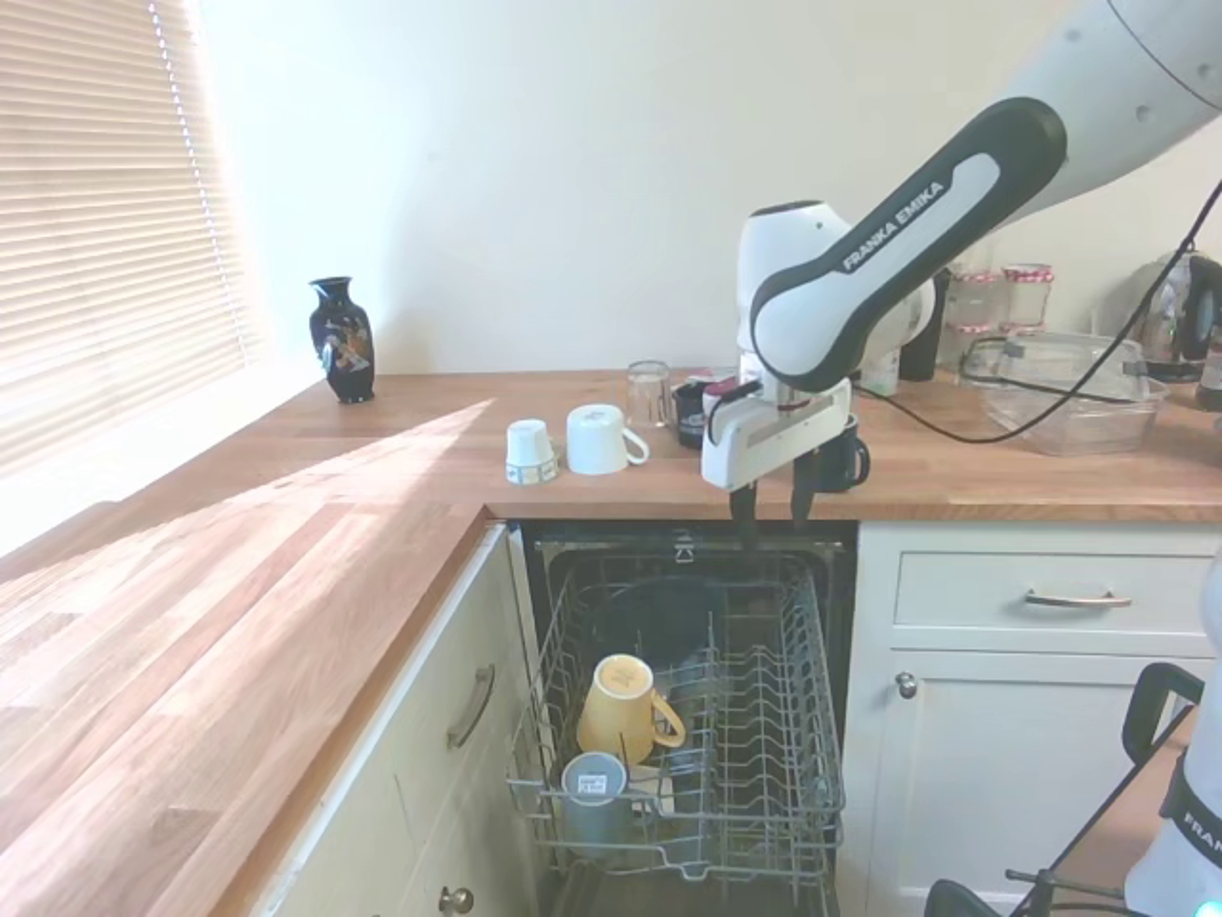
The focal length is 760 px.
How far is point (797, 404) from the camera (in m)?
0.746
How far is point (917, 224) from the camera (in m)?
0.511
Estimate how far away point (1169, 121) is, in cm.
45.2
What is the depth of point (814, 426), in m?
0.796
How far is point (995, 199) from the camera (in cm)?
48.0
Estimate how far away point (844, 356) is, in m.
0.573
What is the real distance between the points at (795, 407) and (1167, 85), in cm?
37.6
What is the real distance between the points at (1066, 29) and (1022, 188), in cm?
10.0
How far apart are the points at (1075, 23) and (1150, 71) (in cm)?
5.7
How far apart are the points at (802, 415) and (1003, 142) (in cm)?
35.0
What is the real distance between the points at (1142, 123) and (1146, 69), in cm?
3.0
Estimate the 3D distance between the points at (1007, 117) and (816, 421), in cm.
37.1
